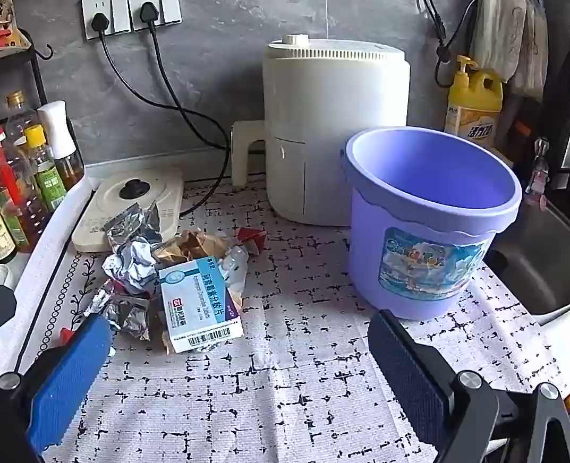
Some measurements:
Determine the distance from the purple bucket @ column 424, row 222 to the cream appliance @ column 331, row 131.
19.2 centimeters.
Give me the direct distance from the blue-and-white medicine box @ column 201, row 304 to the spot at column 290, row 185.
22.7 centimeters.
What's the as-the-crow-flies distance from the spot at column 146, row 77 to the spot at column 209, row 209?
26.9 centimeters.
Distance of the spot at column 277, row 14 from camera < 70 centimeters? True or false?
True.
